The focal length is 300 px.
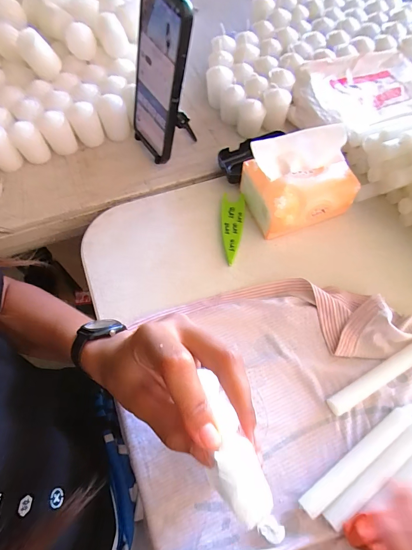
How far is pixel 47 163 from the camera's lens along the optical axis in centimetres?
46.8

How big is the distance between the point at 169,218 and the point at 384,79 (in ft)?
1.349

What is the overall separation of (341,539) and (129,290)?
0.340 meters

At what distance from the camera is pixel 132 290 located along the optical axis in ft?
1.229

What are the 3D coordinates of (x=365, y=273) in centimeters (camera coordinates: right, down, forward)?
(20.6, 0.0, 37.5)

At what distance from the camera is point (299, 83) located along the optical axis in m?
0.480

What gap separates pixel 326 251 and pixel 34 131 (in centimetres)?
41.8

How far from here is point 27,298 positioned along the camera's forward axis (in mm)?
338

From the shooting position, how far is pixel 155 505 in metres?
0.255

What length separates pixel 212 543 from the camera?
0.780 feet

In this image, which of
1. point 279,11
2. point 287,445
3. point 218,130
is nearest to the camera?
point 287,445

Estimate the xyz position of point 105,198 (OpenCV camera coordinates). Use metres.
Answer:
(-0.135, -0.098, 0.439)

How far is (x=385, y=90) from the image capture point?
49.2cm

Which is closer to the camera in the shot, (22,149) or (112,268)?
(112,268)

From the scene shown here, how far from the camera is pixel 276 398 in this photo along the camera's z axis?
29.9 cm

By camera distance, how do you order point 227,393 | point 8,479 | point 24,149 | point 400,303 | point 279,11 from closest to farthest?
point 227,393, point 8,479, point 400,303, point 24,149, point 279,11

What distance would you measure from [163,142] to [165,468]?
0.395 meters

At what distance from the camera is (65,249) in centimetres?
69.0

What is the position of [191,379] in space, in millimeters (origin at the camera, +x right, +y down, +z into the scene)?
(-7, 51, 137)

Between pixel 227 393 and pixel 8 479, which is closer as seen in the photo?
pixel 227 393

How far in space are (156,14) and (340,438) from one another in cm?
48.7

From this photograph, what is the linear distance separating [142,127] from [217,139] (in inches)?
4.40
